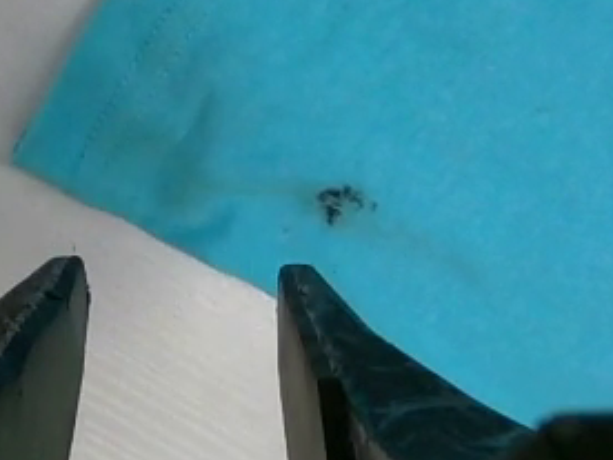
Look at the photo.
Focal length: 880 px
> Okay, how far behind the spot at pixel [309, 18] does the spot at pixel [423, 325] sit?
3.5 centimetres
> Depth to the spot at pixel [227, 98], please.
17.9 centimetres
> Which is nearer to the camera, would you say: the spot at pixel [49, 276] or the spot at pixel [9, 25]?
the spot at pixel [49, 276]
